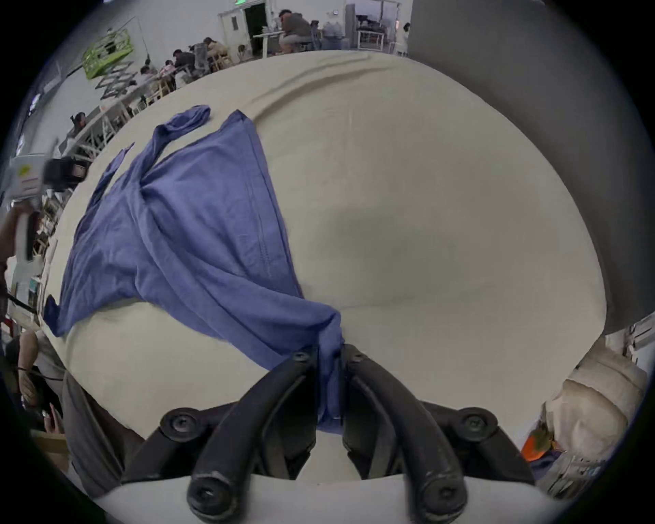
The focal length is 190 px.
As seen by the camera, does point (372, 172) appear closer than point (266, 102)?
Yes

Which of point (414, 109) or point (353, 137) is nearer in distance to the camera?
point (353, 137)

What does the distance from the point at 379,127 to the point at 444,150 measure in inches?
3.52

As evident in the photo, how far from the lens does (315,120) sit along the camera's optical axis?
0.208 metres

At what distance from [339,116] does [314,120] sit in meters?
0.035

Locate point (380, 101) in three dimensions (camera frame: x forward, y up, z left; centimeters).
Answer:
(24.0, 26.5, -8.7)

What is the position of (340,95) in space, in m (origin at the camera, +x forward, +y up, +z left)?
(0.251, 0.284, -0.022)

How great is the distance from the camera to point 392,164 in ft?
0.600

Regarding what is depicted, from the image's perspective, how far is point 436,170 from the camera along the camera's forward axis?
0.182 metres

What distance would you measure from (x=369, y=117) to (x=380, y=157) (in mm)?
88

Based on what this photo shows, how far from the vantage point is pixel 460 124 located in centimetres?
22.1

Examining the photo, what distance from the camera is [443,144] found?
196 millimetres

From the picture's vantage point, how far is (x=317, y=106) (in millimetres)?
228

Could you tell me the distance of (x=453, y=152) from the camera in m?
0.191

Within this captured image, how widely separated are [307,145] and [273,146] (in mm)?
40

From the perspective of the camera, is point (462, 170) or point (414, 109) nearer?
point (462, 170)

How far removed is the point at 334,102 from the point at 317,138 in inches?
4.83

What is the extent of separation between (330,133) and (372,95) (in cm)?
17.0

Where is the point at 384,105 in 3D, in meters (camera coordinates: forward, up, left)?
(0.233, 0.249, -0.091)

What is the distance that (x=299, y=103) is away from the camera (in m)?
0.233

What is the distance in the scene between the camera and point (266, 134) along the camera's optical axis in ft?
0.642
